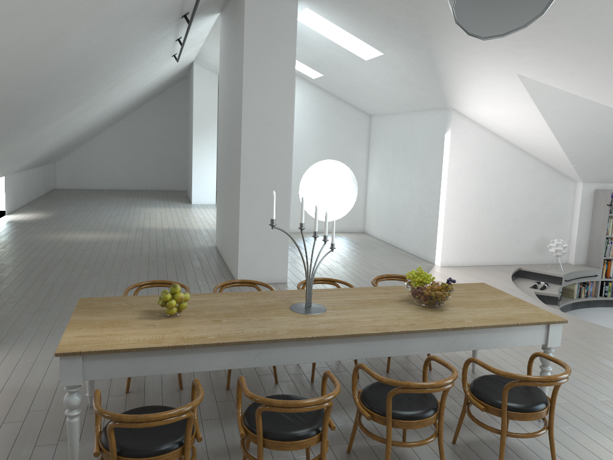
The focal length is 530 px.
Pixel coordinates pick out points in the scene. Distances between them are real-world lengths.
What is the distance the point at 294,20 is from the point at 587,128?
4402 millimetres

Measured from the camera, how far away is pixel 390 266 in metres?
8.78

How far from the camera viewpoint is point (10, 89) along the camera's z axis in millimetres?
5073

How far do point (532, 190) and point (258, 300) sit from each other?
270 inches

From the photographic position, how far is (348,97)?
11071mm

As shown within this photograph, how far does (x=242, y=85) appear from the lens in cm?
694

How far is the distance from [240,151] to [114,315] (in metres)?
3.92

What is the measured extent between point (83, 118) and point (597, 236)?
34.1ft

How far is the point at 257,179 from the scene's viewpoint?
716 centimetres

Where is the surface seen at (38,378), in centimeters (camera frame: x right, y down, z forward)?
(-215, 132, 426)

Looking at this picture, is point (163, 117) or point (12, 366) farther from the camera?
point (163, 117)

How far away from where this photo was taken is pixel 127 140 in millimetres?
18889

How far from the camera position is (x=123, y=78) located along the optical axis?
9.36 meters

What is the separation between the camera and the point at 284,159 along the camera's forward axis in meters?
7.23

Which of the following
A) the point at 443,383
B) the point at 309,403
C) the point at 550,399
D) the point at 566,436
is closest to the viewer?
the point at 309,403

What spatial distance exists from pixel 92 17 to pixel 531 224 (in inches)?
303

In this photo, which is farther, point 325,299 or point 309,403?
point 325,299

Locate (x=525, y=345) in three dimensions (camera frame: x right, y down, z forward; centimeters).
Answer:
(155, 93, 375)

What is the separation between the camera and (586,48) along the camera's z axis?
494 centimetres

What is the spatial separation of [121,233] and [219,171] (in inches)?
111

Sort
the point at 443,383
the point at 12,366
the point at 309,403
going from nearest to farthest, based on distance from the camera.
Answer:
1. the point at 309,403
2. the point at 443,383
3. the point at 12,366

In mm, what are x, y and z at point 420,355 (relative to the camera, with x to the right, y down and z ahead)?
(1090, 1351, 5074)

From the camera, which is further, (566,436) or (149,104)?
(149,104)
